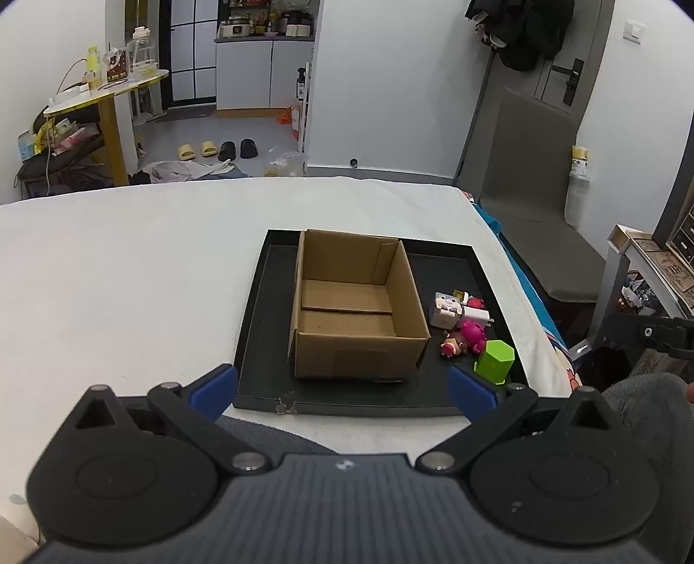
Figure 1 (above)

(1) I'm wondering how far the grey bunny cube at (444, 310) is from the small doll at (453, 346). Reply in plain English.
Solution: The distance of the small doll at (453, 346) from the grey bunny cube at (444, 310) is about 2.6 in.
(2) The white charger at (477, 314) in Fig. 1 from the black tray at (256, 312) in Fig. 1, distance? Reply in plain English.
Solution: The distance of the white charger at (477, 314) in Fig. 1 from the black tray at (256, 312) in Fig. 1 is about 14.4 in.
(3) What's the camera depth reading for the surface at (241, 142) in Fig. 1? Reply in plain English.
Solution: The distance between the camera and the surface at (241, 142) in Fig. 1 comes out to 85.4 in.
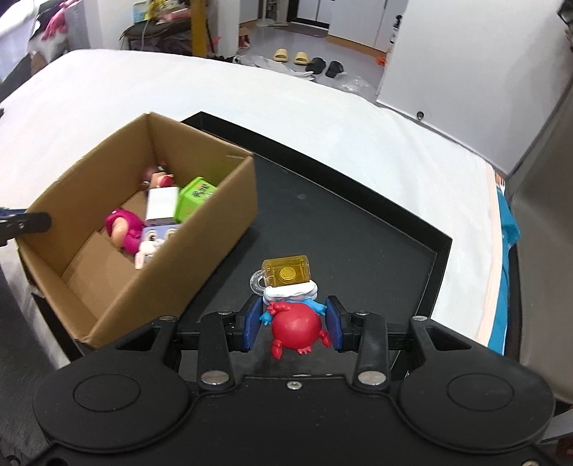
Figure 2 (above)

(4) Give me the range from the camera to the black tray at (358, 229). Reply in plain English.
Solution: The black tray at (358, 229) appears at a camera distance of 12.9 in.
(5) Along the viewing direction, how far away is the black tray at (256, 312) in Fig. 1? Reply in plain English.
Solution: Looking through the camera, the black tray at (256, 312) in Fig. 1 is about 19.8 in away.
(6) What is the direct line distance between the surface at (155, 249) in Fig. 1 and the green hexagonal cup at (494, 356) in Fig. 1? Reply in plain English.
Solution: The distance of the surface at (155, 249) in Fig. 1 from the green hexagonal cup at (494, 356) in Fig. 1 is about 25.7 in.
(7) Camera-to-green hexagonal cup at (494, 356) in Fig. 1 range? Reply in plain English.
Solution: The distance between the camera and the green hexagonal cup at (494, 356) in Fig. 1 comes out to 16.9 in.
